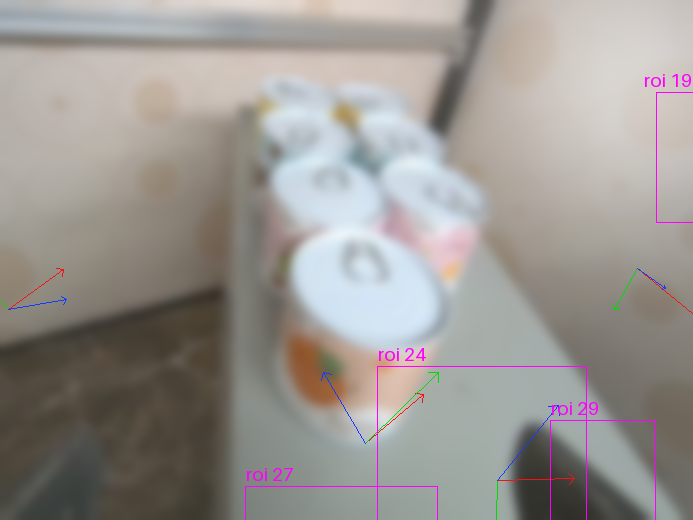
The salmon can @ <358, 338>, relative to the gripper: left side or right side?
Pretty sure it's right.

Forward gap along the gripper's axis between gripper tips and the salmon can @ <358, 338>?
Close to 6.8 centimetres.

